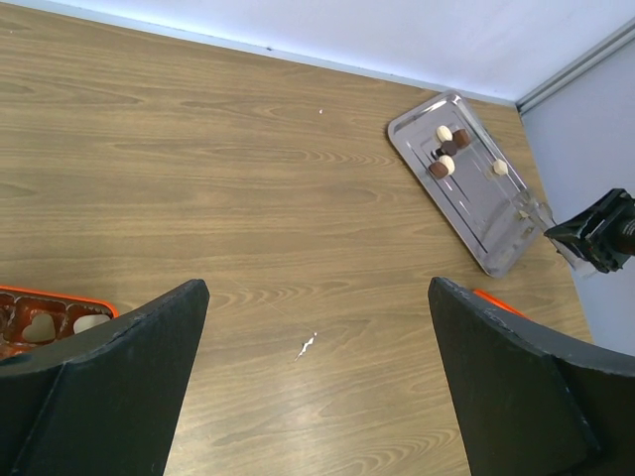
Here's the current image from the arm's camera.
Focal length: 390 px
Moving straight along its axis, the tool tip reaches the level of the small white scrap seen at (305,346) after 6 inches.
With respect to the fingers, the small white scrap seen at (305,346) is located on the left.
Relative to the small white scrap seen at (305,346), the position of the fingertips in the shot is higher.
